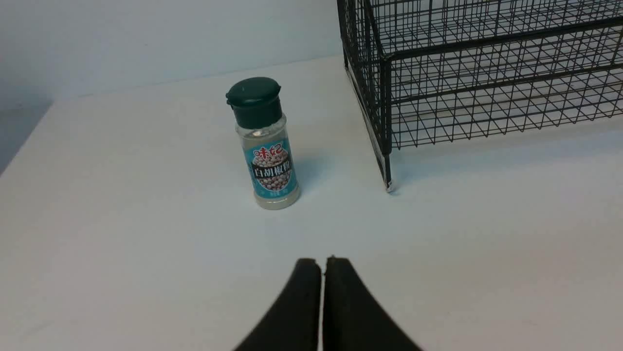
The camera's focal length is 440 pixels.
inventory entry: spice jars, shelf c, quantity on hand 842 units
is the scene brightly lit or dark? fairly bright, with soft shadows
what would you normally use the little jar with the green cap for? holding spices or seasoning
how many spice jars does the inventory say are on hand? 842 units
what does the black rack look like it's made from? it looks like it's made of black metal wire mesh.
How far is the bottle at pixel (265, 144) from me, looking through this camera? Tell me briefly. It's 32.1 centimetres away.
